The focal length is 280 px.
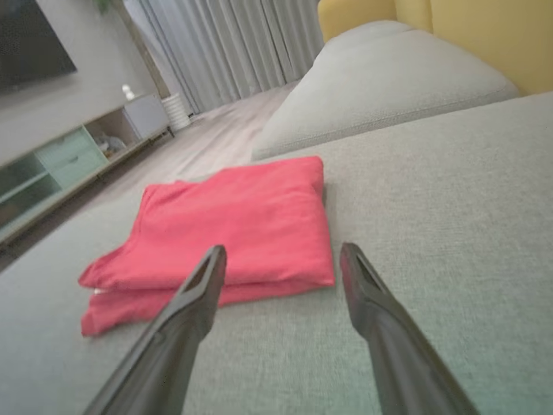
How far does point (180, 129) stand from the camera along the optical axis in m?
3.45

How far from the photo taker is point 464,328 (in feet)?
0.46

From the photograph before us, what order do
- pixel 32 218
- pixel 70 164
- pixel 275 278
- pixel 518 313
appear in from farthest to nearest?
pixel 70 164 → pixel 32 218 → pixel 275 278 → pixel 518 313

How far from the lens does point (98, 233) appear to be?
0.42 metres

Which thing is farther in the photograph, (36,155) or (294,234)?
(36,155)

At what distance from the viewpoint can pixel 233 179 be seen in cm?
27.5

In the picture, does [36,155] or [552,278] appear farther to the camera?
[36,155]

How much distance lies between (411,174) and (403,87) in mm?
412

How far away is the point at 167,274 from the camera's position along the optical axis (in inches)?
8.35

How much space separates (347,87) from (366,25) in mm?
2056

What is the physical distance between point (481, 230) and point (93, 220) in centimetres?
56.6

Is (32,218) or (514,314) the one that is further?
(32,218)

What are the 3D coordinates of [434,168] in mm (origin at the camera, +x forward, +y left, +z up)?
(256, -142, 36)

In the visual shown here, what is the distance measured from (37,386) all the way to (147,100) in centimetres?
308.9

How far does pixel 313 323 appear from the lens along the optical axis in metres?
0.17

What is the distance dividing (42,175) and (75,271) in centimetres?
203.6

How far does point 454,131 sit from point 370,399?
0.954 feet

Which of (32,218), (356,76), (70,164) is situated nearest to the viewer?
(356,76)

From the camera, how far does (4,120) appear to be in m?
1.99

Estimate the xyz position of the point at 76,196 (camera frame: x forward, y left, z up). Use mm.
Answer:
(2464, 1745, 98)

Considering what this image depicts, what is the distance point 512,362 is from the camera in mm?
121

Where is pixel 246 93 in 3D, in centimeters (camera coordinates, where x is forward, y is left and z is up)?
(384.1, 39.0, 149.5)

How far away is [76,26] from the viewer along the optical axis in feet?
8.78
